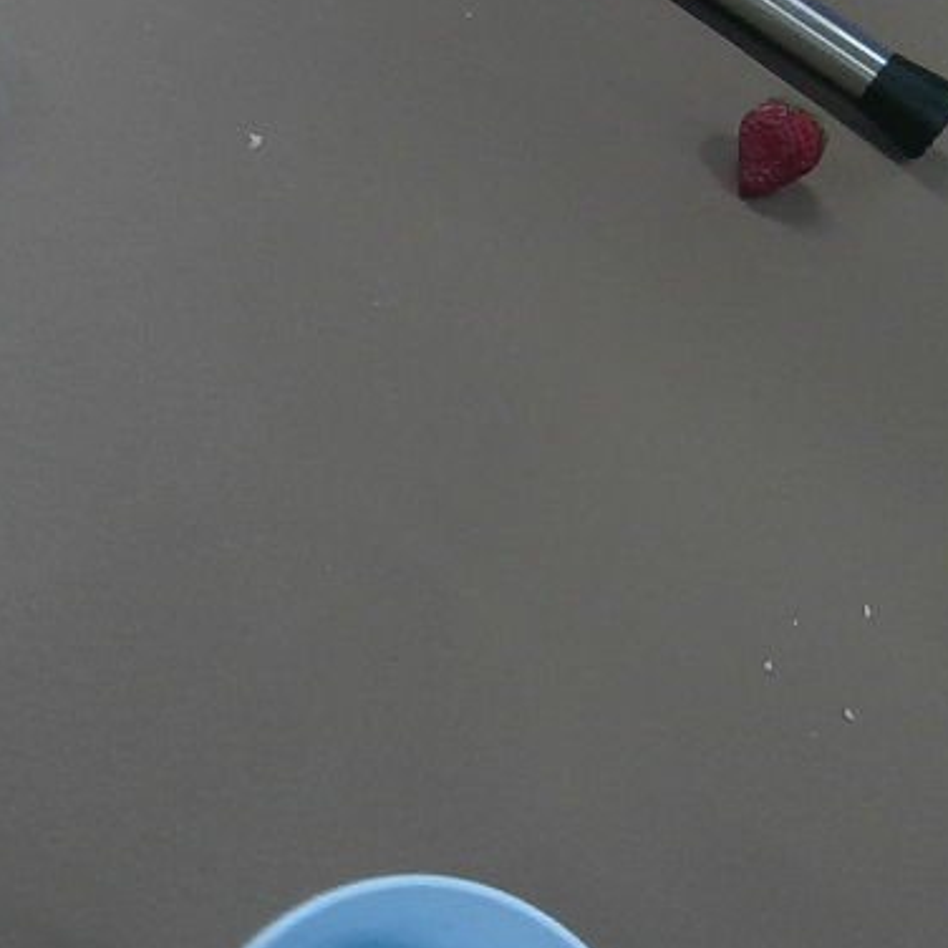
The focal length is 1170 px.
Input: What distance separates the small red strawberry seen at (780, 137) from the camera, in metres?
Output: about 0.43 metres
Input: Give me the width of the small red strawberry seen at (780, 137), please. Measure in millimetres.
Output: about 30 millimetres
